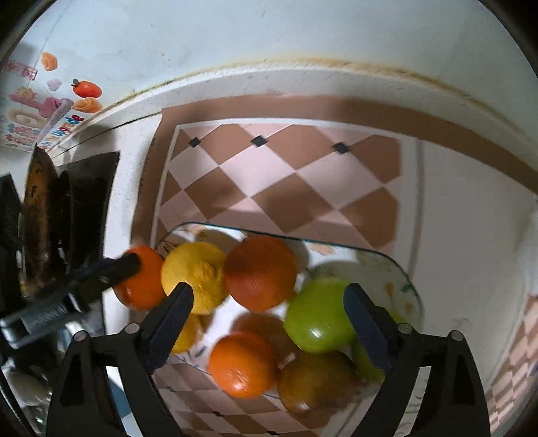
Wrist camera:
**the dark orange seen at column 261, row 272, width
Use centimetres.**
5.0

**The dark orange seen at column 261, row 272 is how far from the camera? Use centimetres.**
12.5

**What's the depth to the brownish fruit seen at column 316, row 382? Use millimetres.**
110

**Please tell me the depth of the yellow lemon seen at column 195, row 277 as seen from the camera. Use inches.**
5.4

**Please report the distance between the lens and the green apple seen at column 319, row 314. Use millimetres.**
121

